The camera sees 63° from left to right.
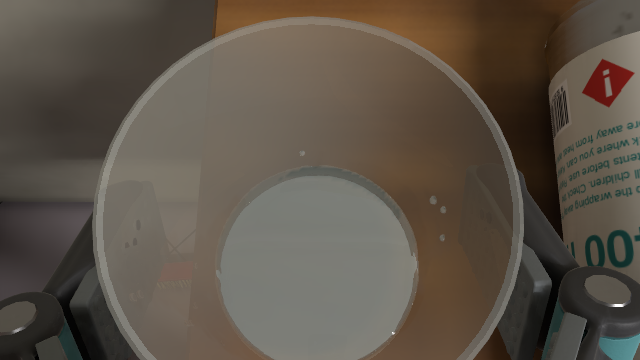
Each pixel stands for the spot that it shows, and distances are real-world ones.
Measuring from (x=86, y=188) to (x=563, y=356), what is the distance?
108.9 cm

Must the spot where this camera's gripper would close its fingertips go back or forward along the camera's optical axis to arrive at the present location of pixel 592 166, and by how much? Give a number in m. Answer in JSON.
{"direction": "forward", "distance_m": 0.024}

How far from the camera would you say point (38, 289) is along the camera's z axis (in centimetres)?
109.1

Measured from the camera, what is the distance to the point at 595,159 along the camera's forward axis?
0.160m

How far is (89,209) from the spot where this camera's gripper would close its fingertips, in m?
1.125

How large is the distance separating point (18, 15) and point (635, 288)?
0.561 m

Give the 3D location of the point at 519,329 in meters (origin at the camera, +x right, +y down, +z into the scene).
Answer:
(0.040, 0.030, 0.106)

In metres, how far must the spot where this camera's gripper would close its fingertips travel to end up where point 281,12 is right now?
0.130

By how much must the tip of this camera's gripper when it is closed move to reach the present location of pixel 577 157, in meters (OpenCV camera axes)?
(0.084, -0.019, 0.031)

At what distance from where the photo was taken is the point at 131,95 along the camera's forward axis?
2.156ft

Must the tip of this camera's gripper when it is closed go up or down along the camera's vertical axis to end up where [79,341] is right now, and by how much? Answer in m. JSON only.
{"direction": "down", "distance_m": 0.022}

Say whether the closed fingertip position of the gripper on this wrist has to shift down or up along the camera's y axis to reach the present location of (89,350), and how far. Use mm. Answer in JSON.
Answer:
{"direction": "down", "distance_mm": 23}

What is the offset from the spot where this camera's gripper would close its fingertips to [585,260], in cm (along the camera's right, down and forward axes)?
(8.3, 1.3, 2.2)

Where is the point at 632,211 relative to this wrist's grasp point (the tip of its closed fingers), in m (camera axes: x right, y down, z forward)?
(0.090, -0.003, 0.011)

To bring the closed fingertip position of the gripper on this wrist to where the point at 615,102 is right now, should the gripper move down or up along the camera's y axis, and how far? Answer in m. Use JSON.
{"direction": "up", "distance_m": 0.035}

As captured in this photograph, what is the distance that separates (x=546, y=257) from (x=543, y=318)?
0.015m

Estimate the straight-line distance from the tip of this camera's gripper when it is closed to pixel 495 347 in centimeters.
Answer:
9.6

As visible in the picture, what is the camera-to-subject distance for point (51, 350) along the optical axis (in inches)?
3.49

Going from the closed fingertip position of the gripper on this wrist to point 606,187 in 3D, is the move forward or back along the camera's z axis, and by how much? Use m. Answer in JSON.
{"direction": "forward", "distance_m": 0.019}

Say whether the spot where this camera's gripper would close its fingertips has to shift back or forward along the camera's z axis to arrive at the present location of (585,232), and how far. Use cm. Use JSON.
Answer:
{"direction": "forward", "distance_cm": 2.4}
